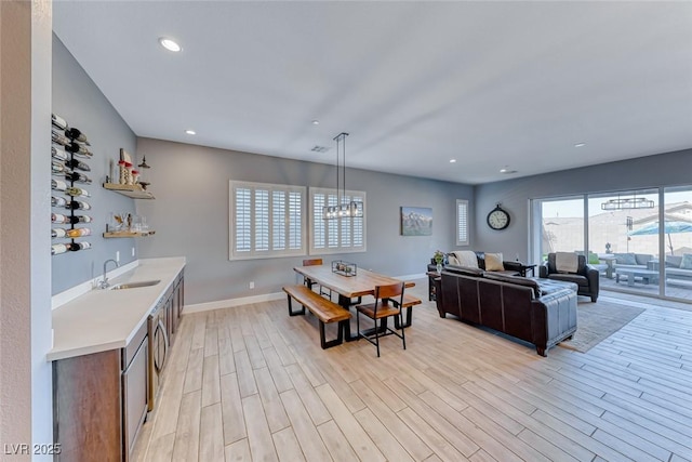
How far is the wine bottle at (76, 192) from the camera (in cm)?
199.3
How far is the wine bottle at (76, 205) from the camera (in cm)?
206.1
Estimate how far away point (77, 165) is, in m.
2.072
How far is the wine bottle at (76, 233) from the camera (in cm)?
202.5
